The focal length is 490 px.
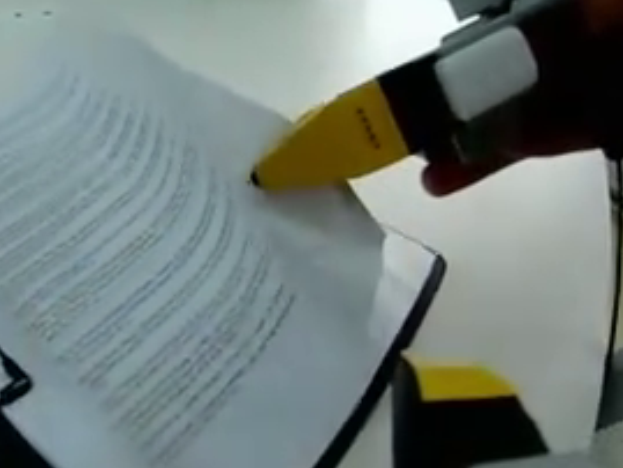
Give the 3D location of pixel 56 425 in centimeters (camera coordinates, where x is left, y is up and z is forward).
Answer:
(9.2, -7.9, 16.2)

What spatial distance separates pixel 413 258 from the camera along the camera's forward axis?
271 mm

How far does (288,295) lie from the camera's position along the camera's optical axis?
0.771 feet

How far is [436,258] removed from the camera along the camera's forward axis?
0.30 meters

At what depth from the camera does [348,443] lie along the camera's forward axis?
0.20 meters

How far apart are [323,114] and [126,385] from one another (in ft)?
0.43

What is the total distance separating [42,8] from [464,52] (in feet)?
1.62

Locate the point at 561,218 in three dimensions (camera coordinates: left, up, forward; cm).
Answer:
(-20.6, 0.3, 36.2)

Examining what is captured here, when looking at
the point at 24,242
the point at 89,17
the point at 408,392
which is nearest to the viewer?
the point at 408,392

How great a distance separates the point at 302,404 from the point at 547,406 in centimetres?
14.2

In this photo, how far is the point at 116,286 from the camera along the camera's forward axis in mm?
214

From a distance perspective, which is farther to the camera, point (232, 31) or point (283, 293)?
point (232, 31)

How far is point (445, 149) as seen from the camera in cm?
17.7

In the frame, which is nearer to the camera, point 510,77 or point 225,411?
point 510,77

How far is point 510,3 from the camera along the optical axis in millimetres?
175

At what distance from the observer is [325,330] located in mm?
226

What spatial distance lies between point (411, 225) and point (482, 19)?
0.517 feet

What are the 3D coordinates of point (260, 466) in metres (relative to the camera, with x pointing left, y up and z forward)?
(0.014, -0.091, 0.175)

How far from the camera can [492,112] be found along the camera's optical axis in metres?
0.15

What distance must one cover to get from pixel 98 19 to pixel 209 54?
0.454 feet

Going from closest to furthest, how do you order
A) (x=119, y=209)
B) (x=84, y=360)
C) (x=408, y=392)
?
(x=408, y=392)
(x=84, y=360)
(x=119, y=209)

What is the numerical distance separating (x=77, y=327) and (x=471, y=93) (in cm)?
17.9
